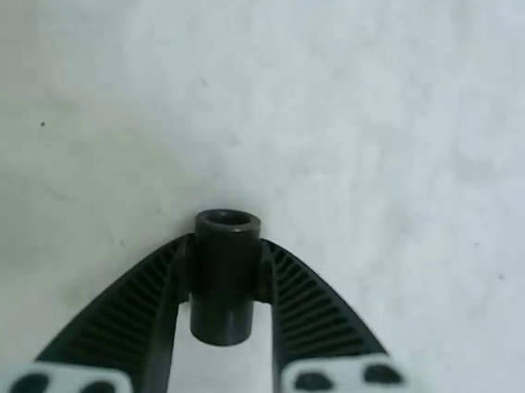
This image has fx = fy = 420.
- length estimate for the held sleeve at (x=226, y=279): 38 mm
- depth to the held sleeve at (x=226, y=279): 112 mm
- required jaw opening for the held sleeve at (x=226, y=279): 19 mm
